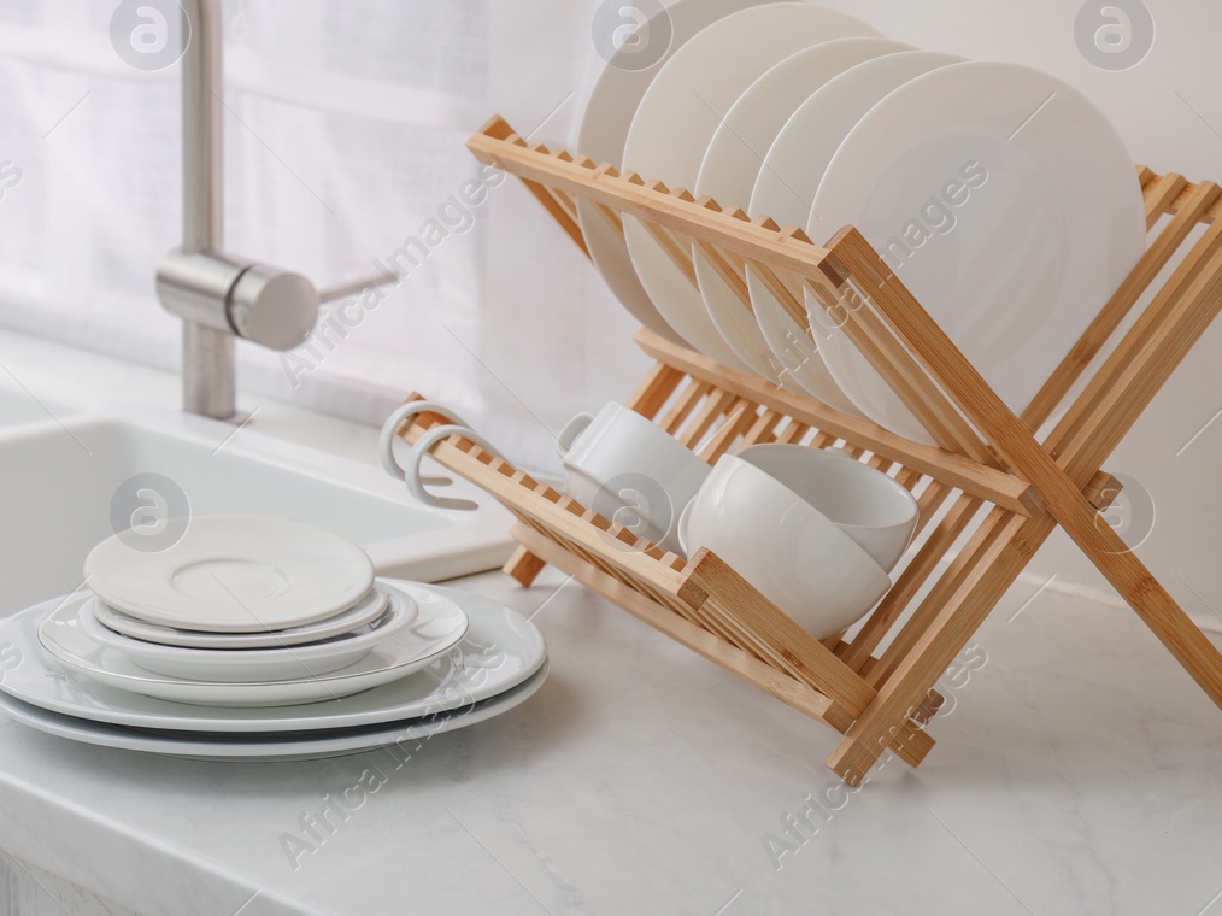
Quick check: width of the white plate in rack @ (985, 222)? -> Around 0.19 m.
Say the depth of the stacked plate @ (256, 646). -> Around 1.43 m.
